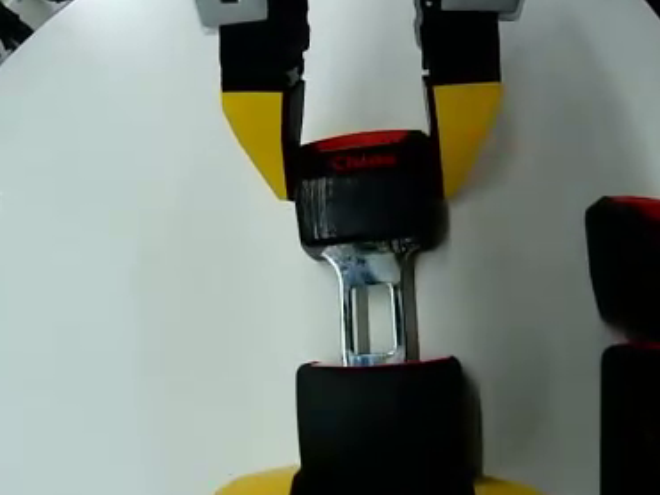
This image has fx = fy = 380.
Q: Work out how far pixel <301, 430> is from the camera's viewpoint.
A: 99 mm
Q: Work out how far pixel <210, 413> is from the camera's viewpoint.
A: 139 mm
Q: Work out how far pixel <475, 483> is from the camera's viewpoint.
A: 85 mm
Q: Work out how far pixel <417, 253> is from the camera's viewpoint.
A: 140 mm
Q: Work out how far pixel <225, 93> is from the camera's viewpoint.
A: 111 mm
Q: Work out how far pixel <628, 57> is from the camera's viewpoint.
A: 151 mm
